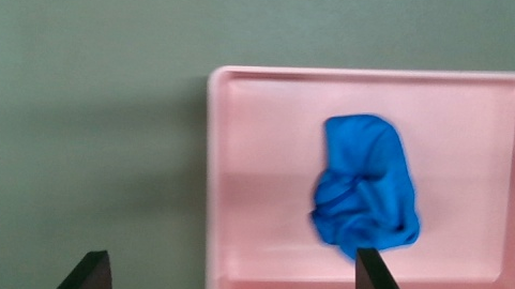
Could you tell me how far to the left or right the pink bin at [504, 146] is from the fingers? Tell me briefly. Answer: Probably 266 mm to the right.
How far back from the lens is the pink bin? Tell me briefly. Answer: About 427 mm.
